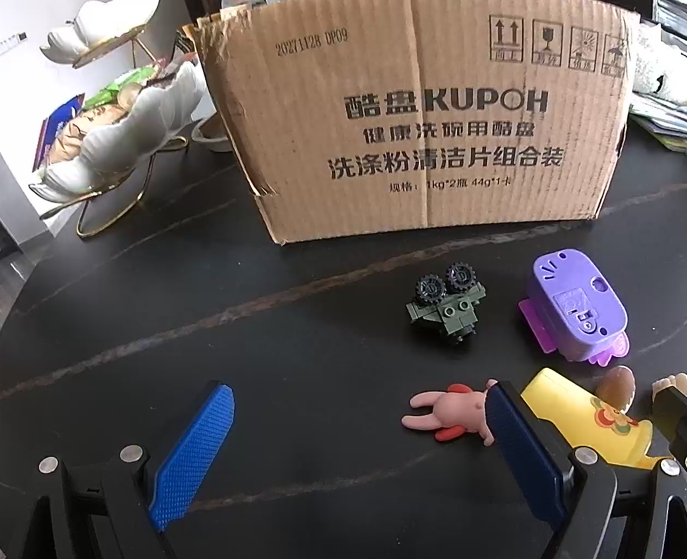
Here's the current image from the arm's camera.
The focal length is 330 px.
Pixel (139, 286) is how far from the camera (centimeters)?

24.4 cm

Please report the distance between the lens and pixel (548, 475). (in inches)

2.4 in

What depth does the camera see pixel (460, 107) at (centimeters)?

14.3 cm

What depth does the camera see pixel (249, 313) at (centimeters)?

19.9 cm

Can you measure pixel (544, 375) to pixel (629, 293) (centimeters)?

10.7 cm

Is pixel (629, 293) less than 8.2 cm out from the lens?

no

